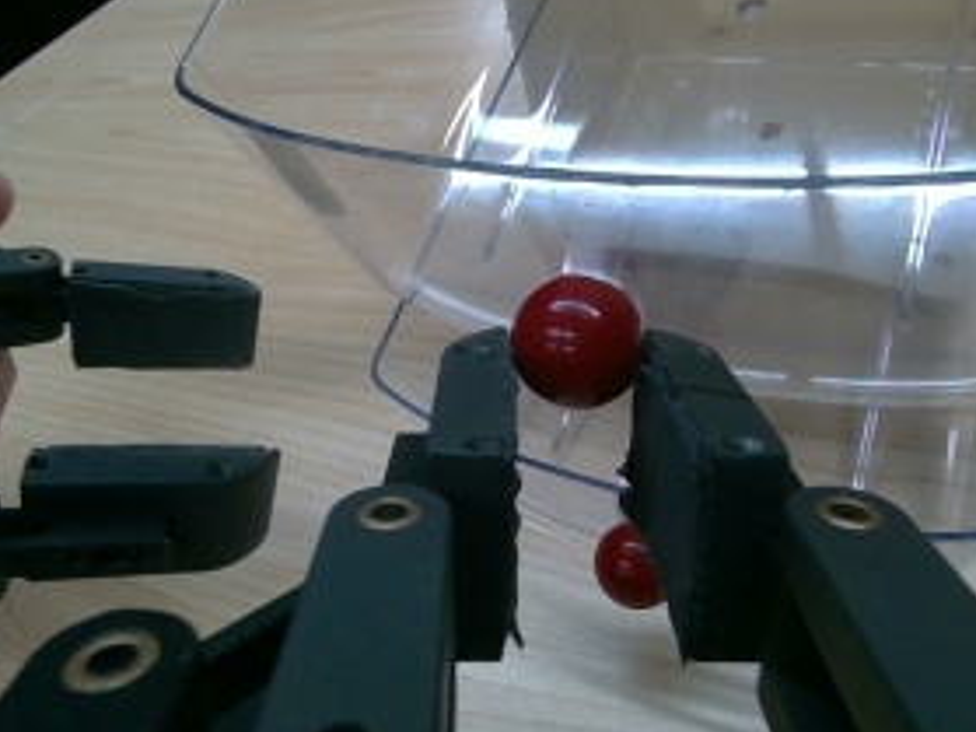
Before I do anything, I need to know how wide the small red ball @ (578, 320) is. approx. 17 millimetres
